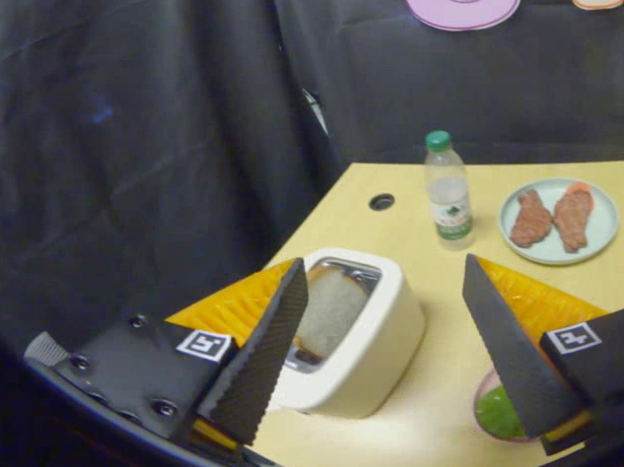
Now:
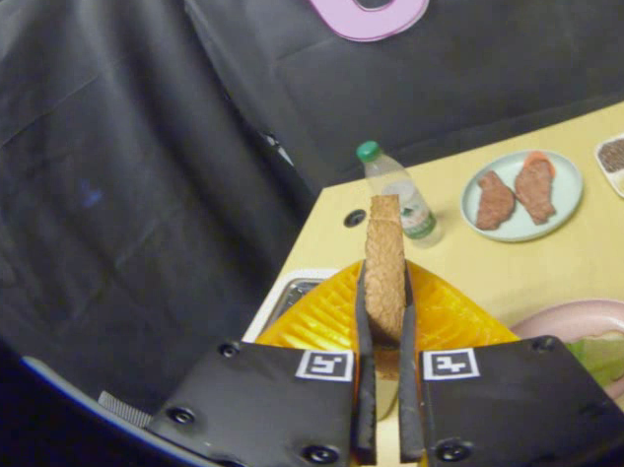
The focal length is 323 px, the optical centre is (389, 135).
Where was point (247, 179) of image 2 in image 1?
[277, 137]
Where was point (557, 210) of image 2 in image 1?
[588, 243]
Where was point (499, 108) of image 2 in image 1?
[549, 129]
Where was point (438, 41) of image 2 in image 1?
[511, 49]
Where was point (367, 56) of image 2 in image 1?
[437, 44]
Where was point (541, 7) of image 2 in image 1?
[622, 43]
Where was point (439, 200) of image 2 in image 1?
[476, 206]
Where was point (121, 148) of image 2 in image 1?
[157, 76]
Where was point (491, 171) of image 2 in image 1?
[533, 191]
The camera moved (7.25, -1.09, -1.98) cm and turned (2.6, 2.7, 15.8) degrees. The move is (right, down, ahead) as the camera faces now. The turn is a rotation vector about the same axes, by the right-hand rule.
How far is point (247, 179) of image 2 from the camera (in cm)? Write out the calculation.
Same point in image 1: (277, 137)
Lens distortion: too large to triangulate
Depth ≈ 81.1 cm
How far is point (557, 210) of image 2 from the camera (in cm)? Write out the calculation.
Same point in image 1: (588, 243)
Lens distortion: too large to triangulate
Depth ≈ 44.2 cm
